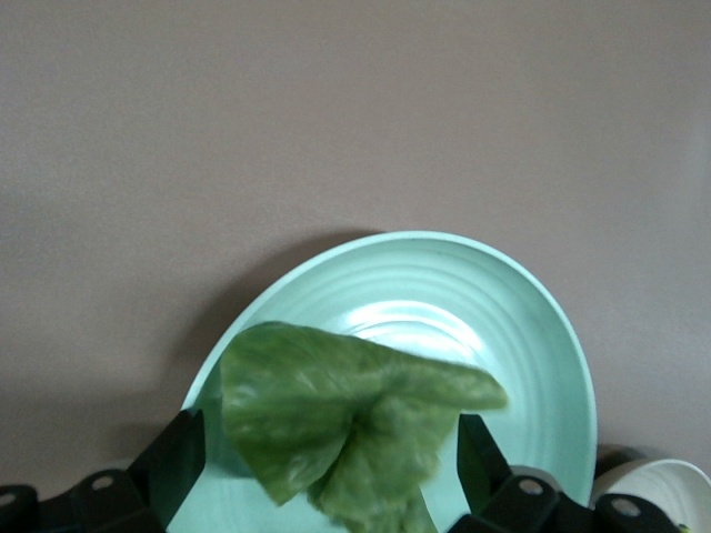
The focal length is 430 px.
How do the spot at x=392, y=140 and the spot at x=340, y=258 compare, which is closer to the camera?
the spot at x=340, y=258
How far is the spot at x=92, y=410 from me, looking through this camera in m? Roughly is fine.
0.15 m
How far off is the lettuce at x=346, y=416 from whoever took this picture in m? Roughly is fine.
0.16 m
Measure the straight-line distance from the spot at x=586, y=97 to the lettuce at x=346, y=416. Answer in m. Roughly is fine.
0.24 m
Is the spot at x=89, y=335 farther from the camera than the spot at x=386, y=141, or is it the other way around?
the spot at x=386, y=141
